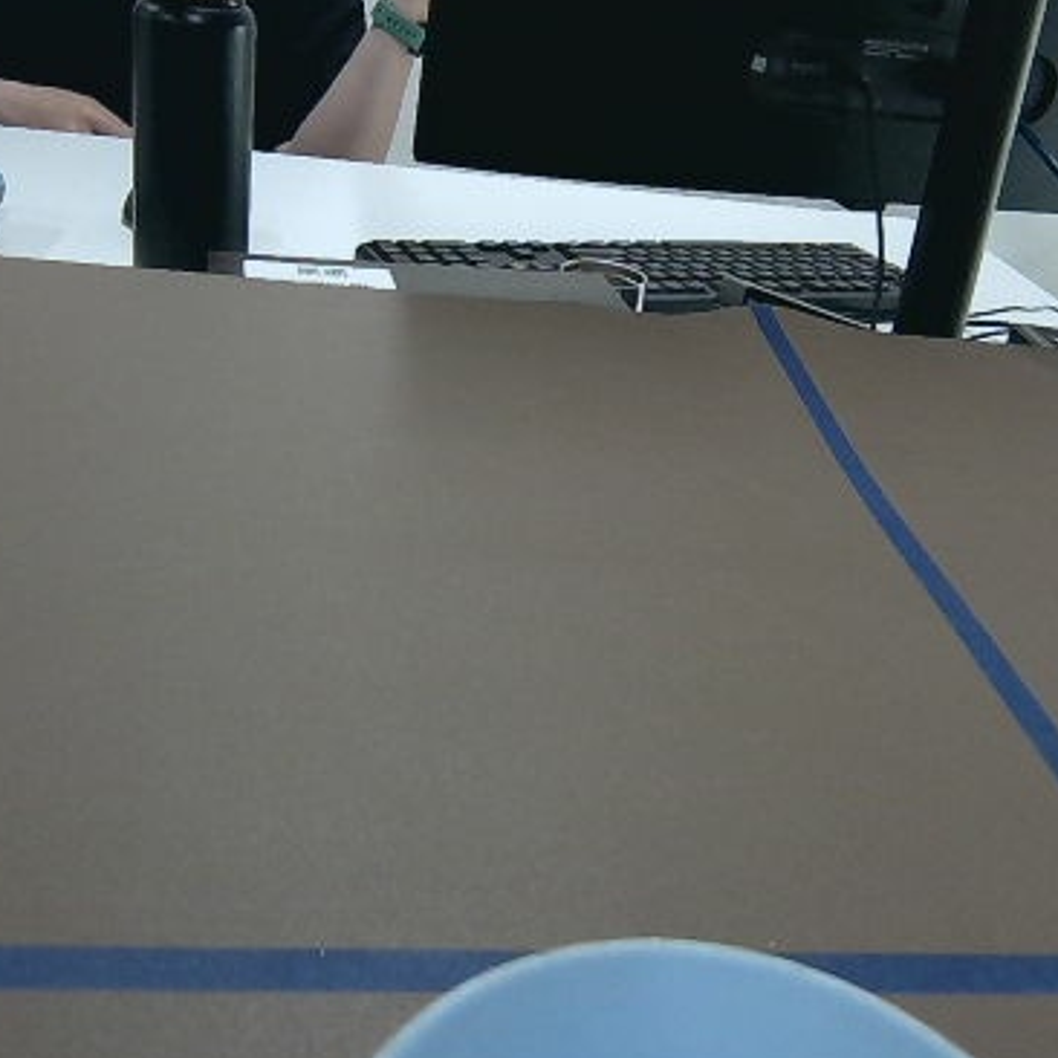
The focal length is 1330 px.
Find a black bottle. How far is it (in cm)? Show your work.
Location: (195, 27)
Edge pixels: (134, 95), (252, 95)
Apparent span = 252 - 134 = 118 px
Physical span ~ 6.8 cm
Distance from the camera = focal length * physical span / apparent span = 1330 * 6.8 / 118 = 76.6 cm
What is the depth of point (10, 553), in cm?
36.3
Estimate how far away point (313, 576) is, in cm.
37.3
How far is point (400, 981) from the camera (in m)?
0.25
